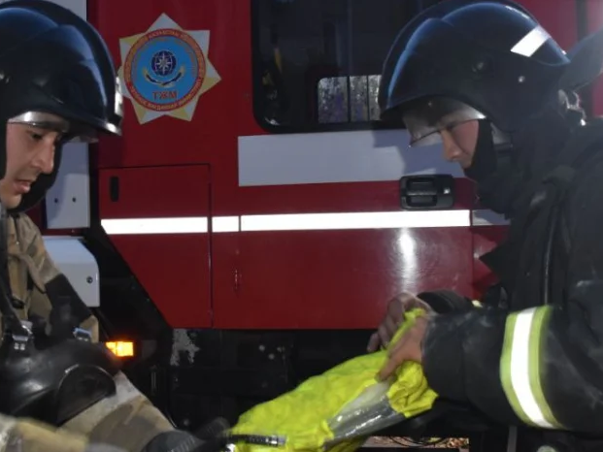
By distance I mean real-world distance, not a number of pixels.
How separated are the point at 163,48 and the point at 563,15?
5.60 ft

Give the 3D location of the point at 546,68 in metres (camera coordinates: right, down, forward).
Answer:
(0.59, -0.38, 2.36)

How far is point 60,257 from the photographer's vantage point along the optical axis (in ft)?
13.3

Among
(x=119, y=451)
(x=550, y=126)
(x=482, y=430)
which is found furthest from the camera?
(x=482, y=430)

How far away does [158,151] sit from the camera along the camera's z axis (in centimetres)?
417

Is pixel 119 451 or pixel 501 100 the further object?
pixel 501 100

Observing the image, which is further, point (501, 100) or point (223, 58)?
point (223, 58)

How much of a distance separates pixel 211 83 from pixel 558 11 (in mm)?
1492

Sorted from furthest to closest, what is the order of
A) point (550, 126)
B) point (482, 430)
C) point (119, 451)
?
point (482, 430), point (550, 126), point (119, 451)

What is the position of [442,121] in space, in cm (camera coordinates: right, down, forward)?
(35, -26, 243)

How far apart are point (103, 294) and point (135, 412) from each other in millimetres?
1929

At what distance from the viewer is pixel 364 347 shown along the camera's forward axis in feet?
13.6

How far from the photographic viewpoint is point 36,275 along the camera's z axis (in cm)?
230

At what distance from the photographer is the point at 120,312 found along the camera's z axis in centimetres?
420

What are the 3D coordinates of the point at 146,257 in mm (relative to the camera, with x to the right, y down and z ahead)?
(-687, 140, 4126)

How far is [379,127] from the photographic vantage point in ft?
13.4

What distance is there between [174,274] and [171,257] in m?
0.08

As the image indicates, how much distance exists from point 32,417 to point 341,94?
8.55 ft

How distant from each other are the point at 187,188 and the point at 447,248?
1140mm

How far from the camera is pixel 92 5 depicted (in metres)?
4.22

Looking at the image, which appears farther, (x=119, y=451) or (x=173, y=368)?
(x=173, y=368)

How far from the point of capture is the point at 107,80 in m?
2.11

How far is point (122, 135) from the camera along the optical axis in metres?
4.22
